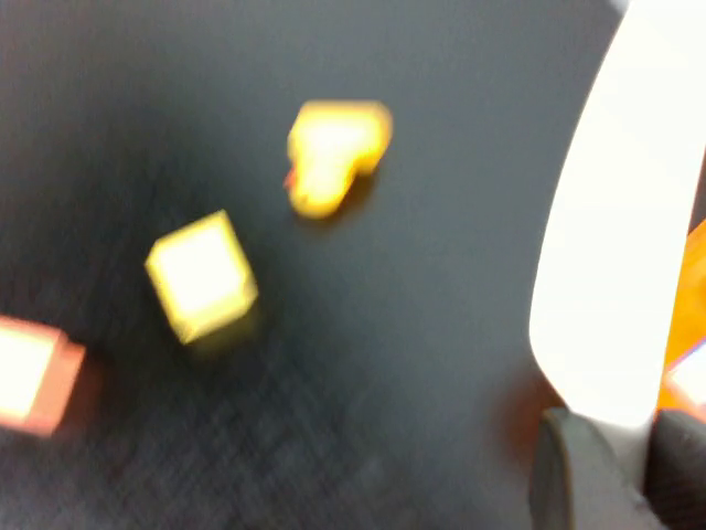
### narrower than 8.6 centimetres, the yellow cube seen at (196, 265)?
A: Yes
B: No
A: Yes

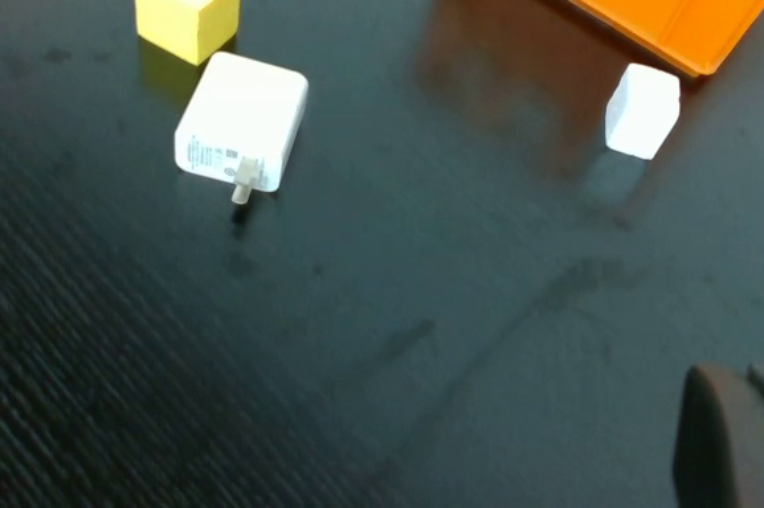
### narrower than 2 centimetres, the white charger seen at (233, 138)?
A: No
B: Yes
A: No

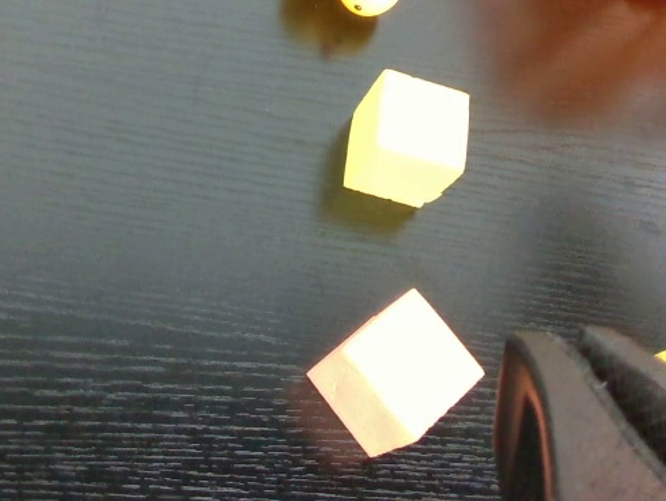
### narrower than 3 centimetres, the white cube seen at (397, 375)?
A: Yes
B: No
B: No

